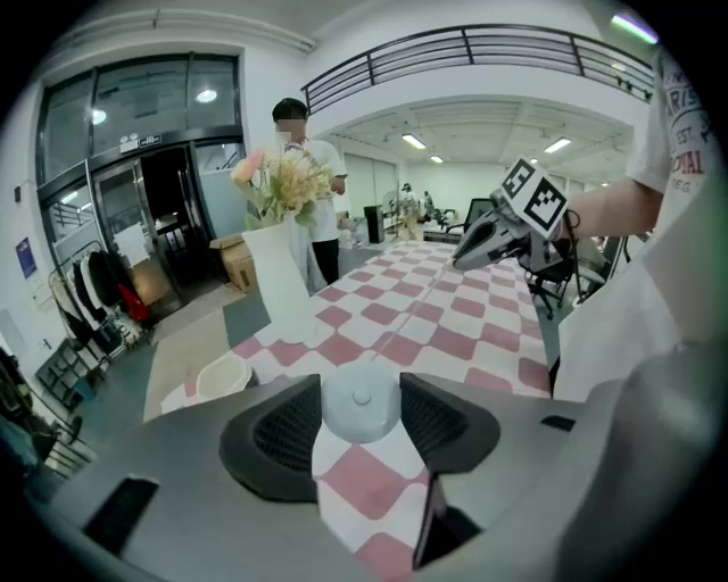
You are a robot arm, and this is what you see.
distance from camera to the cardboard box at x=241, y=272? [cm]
Estimated at 208 cm.

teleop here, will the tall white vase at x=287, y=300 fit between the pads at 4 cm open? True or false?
false

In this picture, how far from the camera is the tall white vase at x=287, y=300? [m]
Depth: 0.30 m.

